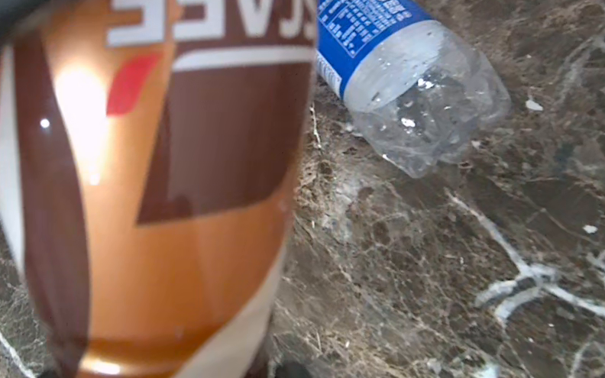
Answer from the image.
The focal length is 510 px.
> closer one? the spot at pixel (568,75) / the spot at pixel (305,376)
spot at pixel (305,376)
> Distance from the spot at pixel (350,358) to the spot at pixel (203,11), in centimeters? No need to be exact. Digits only.
24
> I'd like the distance from the camera to the spot at pixel (203,11). Use centimeters. No need to be exact. Digits only.
5
> What is the distance between the camera and the spot at pixel (354,294), in centimeters? No need to be exact. Digits only.
28
> I want to know how far the spot at pixel (354,294) is from the spot at pixel (589,193). Use centimeters. No need to be exact. Digits only.
11
> Give me the depth of the spot at pixel (589,193). Use centimeters. No need to be exact. Digits only.
27
